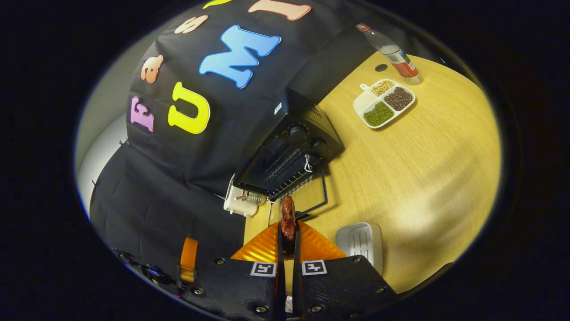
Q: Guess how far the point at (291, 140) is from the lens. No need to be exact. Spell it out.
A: thirty-three centimetres
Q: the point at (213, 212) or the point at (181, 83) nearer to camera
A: the point at (181, 83)
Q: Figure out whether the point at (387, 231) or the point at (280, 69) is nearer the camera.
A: the point at (387, 231)
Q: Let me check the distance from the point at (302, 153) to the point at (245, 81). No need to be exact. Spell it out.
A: forty-five centimetres
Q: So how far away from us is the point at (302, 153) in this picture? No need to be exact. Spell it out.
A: forty-eight centimetres
